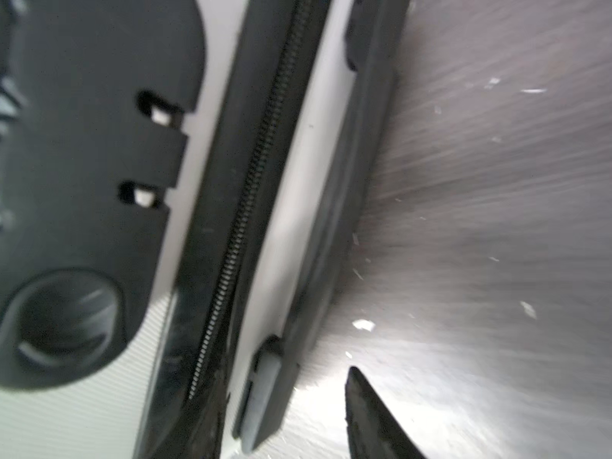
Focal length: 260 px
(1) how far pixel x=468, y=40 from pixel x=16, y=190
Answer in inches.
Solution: about 7.9 in
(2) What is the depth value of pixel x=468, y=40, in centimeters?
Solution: about 15.0 cm
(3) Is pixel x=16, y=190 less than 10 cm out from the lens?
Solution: yes
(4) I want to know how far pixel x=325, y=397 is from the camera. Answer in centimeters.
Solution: about 17.8 cm
